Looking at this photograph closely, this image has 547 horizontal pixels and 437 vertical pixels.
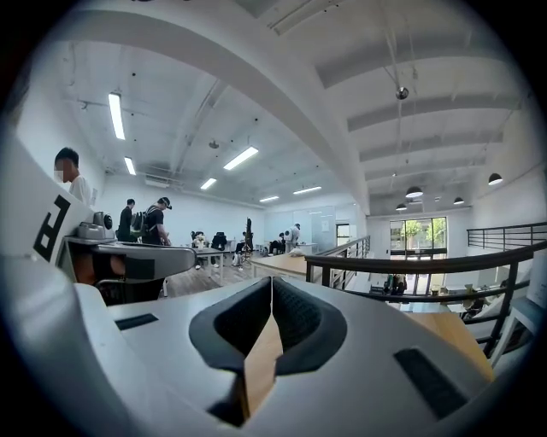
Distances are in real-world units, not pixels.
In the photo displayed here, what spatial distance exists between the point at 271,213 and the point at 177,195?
4.284 meters

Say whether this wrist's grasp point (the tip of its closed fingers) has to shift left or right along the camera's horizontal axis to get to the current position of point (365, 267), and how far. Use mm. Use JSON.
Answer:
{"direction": "right", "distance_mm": 554}

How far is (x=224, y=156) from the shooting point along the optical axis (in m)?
3.815

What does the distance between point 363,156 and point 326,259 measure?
13.644 ft

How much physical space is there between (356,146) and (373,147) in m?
0.564

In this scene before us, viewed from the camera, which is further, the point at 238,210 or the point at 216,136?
the point at 238,210

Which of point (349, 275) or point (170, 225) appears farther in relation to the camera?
point (170, 225)

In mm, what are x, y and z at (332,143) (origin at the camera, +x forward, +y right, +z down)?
(1367, 707, -880)

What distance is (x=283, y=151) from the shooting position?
3665 mm

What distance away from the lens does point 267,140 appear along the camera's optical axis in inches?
124.87

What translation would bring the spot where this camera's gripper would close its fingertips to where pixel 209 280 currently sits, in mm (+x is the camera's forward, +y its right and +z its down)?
(2519, -1481, 1448)

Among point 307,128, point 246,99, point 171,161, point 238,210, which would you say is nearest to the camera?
point 307,128

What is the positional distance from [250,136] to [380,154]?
12.621ft

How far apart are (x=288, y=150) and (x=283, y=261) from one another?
3215 mm

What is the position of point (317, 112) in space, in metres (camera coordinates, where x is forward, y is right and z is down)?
(1.163, 0.486, -1.159)

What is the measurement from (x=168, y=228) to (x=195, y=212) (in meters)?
1.252

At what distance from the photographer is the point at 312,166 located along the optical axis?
14.648 ft

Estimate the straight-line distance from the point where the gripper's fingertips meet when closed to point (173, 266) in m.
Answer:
0.093

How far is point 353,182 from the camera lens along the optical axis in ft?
7.374

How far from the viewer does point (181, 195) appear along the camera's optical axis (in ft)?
15.117

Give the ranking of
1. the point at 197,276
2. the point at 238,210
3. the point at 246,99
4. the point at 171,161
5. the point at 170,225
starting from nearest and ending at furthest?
the point at 246,99 < the point at 197,276 < the point at 171,161 < the point at 170,225 < the point at 238,210

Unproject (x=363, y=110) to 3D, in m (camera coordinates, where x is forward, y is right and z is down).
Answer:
(1.933, 1.909, -2.249)

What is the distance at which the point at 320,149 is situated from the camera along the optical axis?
1.333 m

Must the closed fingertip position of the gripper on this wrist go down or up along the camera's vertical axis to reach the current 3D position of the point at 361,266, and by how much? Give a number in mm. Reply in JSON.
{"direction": "down", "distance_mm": 256}

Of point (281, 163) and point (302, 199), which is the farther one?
point (302, 199)

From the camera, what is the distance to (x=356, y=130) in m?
2.349

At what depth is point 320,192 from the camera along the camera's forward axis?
5410 mm
